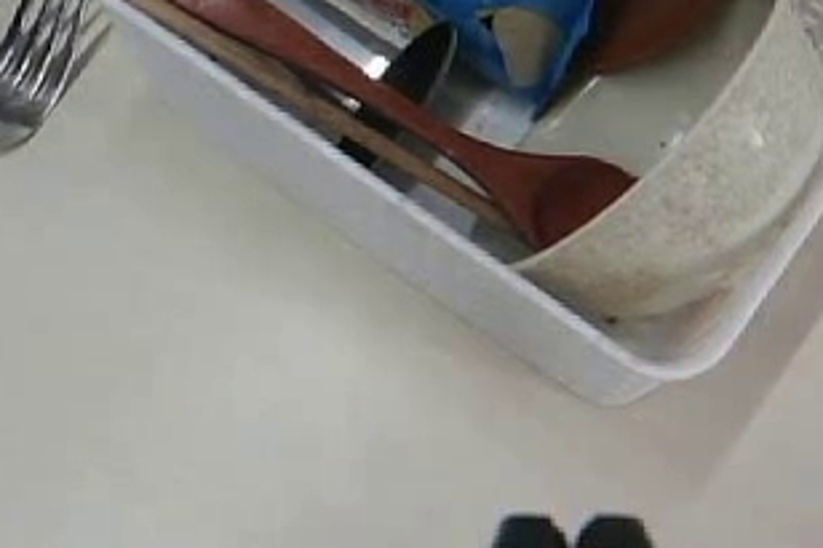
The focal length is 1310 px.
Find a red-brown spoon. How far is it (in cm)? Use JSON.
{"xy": [546, 193], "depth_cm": 37.9}
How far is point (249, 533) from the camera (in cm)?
40.2
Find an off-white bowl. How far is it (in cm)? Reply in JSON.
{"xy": [717, 126], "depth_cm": 32.9}
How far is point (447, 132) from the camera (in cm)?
37.8
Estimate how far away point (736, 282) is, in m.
0.364
